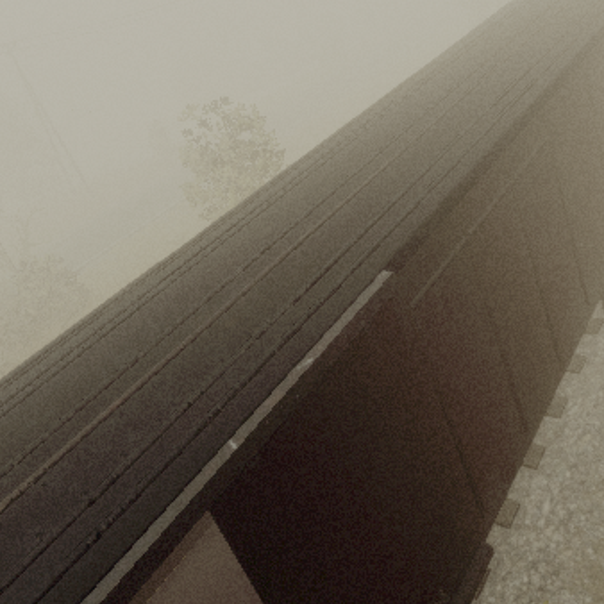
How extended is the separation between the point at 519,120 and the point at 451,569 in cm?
512

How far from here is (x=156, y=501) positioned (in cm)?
370

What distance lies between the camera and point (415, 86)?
969 cm

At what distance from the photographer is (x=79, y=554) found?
3.49m

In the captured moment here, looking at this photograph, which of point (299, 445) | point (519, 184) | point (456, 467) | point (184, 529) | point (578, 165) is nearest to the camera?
point (184, 529)

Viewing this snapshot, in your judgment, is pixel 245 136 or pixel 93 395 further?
pixel 245 136

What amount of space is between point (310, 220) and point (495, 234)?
228cm

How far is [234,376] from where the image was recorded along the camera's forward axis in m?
4.44

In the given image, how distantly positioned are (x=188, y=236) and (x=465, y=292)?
65.8 feet

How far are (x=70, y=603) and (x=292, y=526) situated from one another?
1.74 metres

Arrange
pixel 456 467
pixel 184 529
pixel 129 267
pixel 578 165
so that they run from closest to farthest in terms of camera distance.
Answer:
pixel 184 529
pixel 456 467
pixel 578 165
pixel 129 267

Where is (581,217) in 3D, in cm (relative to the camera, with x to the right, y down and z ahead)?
(419, -134, 890)

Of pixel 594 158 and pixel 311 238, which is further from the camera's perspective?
pixel 594 158

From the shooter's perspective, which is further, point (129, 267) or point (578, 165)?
point (129, 267)

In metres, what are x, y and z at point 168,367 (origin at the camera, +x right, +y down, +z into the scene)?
(-1.10, 0.51, 4.69)

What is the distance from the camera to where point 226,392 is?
4328 mm

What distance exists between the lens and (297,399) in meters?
4.28

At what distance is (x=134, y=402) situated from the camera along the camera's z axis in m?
4.44
